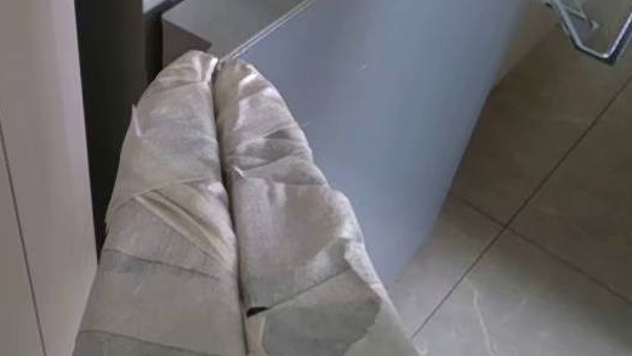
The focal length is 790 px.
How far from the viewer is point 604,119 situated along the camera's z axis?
1.67 metres

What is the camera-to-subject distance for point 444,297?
1348mm

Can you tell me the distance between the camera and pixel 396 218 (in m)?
1.06

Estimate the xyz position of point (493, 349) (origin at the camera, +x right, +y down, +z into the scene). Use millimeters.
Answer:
(256, 258, 1304)

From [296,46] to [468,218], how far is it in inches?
38.47

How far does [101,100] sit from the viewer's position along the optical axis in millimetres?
528

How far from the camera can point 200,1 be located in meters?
0.49

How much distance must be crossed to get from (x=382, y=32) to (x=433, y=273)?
780 millimetres

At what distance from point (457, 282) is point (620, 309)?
24.9cm

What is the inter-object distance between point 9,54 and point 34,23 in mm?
23

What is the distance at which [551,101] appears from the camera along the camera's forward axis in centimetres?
168.3

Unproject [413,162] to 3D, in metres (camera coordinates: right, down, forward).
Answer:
(0.107, -0.020, 0.982)

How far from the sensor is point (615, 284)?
1.42 meters

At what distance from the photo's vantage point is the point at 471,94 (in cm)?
103.8

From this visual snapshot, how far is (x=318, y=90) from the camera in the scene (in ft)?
1.99

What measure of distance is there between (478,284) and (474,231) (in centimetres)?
10.7

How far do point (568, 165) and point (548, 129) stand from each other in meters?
0.09

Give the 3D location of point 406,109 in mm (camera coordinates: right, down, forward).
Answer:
(86, -69, 832)
